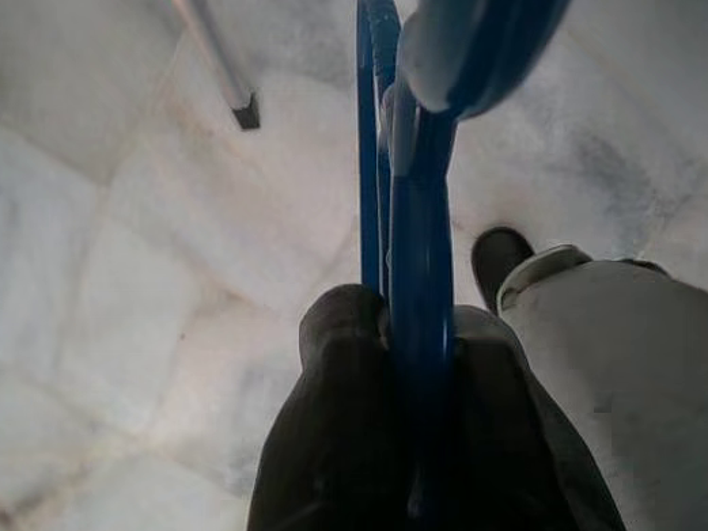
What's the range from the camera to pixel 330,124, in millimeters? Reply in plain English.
Pixel 330,124 lies at roughly 603 millimeters from the camera.
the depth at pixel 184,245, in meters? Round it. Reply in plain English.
The distance between the lens and pixel 184,245 is 0.66 meters.
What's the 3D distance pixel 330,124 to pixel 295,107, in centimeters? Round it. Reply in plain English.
From pixel 330,124 to pixel 295,107 it is 4 centimeters.
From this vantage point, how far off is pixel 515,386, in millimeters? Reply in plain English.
Pixel 515,386 is at a depth of 66 millimeters.
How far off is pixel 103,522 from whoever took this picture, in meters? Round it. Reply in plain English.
From the viewpoint of this photo, pixel 103,522 is 0.78 meters away.
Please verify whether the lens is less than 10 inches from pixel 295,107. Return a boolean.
False
